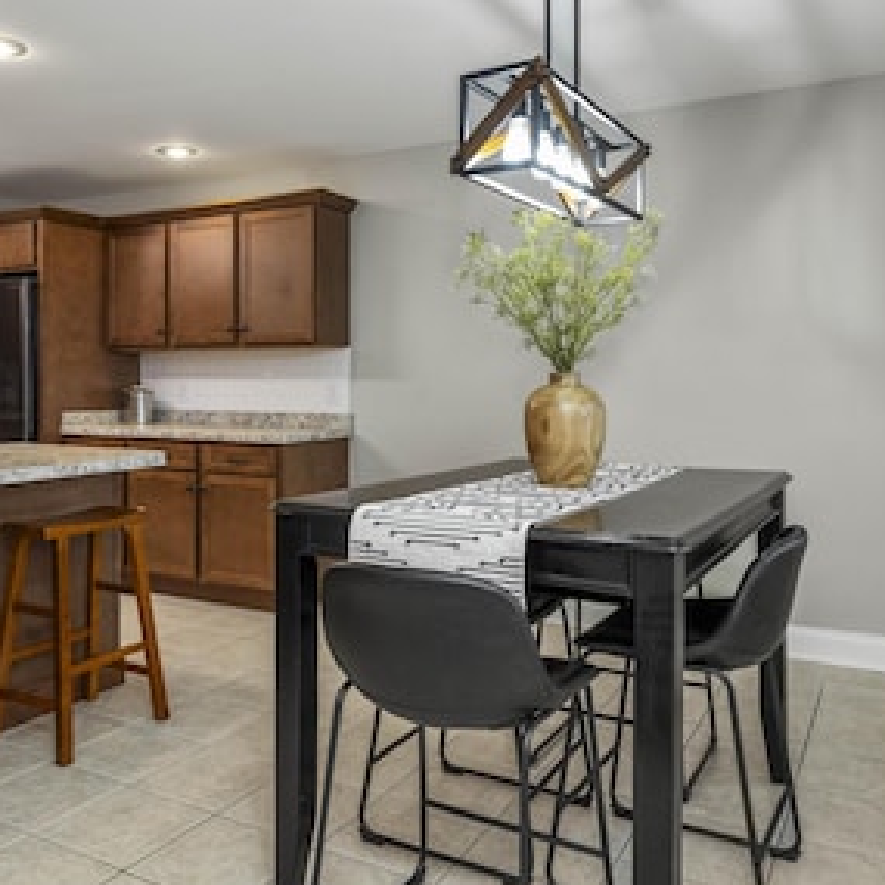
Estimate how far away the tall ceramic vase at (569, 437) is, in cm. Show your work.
Endpoints: (564, 372), (564, 488)
True size ≈ 30.9 cm
Size in pixels = 488 - 372 = 116 px
Focal length ≈ 950 px
Distance from the camera = focal length · true size / size in pixels = 950 · 30.9 / 116 = 253.1 cm
